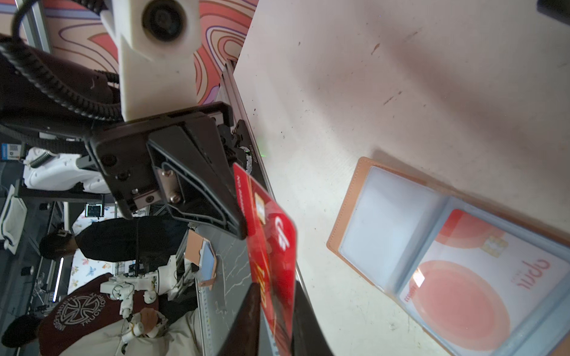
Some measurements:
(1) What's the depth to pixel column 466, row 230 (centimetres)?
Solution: 14.7 centimetres or so.
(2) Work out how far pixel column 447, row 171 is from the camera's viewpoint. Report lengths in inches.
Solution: 6.5 inches, roughly.
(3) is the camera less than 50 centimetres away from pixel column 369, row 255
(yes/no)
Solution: yes
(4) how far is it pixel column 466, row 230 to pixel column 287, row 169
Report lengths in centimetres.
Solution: Best guess: 22.2 centimetres.
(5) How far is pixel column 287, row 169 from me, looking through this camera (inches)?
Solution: I'd estimate 12.8 inches.
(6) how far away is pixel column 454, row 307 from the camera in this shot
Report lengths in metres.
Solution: 0.151 metres or so.
